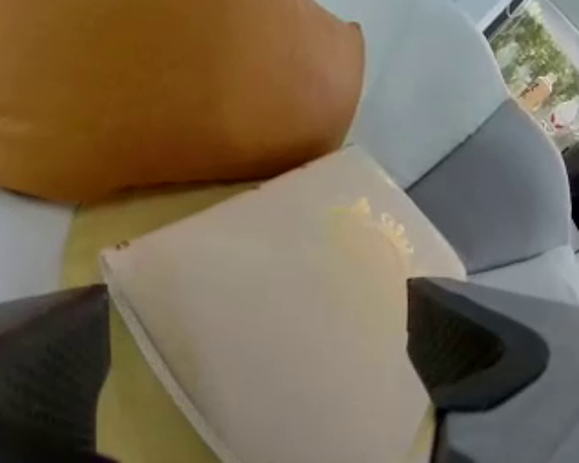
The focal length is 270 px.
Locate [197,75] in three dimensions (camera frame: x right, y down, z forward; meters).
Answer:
(-0.045, -0.075, 0.114)

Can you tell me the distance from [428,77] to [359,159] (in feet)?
0.794

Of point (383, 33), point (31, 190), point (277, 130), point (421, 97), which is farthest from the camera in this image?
point (421, 97)

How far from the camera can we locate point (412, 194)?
0.395 meters

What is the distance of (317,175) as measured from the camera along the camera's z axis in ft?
0.621

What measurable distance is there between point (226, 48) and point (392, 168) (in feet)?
1.065

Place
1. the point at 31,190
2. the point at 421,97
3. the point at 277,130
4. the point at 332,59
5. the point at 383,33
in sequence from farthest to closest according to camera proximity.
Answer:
the point at 421,97 → the point at 383,33 → the point at 332,59 → the point at 277,130 → the point at 31,190

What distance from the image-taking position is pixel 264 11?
0.121 meters

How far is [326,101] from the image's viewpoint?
8.13 inches

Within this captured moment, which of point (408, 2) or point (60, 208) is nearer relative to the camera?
point (60, 208)

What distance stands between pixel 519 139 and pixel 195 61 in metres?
0.489

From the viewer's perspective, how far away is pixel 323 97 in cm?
20.1

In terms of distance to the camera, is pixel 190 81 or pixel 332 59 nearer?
pixel 190 81

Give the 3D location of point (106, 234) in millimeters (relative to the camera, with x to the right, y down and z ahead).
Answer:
(-100, 6, 135)

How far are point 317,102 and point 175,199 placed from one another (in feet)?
0.422

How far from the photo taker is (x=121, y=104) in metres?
0.102

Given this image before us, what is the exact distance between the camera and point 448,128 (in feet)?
1.187

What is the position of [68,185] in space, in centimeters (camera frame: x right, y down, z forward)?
(-11.3, -1.8, 11.5)

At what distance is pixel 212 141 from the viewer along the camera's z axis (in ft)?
0.478

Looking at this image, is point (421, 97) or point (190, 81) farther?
point (421, 97)

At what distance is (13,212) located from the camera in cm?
10.2

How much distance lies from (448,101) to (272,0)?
343 millimetres

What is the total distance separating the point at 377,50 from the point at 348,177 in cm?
24.3
